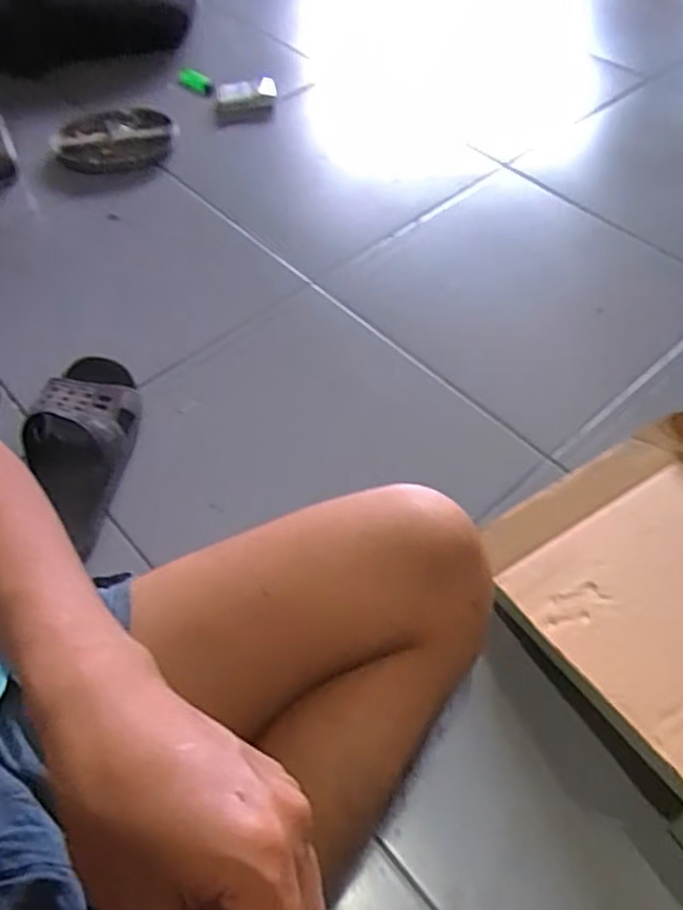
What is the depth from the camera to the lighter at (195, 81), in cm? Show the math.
Edges: (178, 72), (214, 91)
Real size across the line of sight: about 7.3 cm
Size in the image = sqrt((214 - 178)^2 + (91 - 72)^2) = 41 px
Focal length: about 700 px
Distance = focal length * real size / size in the image = 700 * 7.3 / 41 = 124.6 cm
